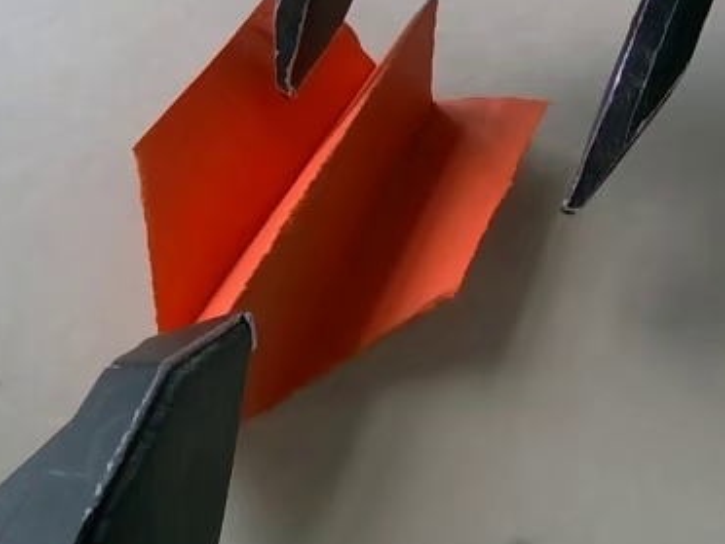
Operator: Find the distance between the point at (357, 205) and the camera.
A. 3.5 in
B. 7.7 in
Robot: B
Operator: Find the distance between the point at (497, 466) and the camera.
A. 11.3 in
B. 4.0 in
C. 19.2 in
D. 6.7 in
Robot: D
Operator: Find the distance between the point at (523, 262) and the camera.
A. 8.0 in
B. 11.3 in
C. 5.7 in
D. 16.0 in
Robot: A
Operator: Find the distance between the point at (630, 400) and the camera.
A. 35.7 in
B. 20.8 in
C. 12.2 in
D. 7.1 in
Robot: D
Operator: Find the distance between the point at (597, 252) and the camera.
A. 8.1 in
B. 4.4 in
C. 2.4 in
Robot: A
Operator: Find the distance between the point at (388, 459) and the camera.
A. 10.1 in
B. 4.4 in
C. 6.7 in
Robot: C
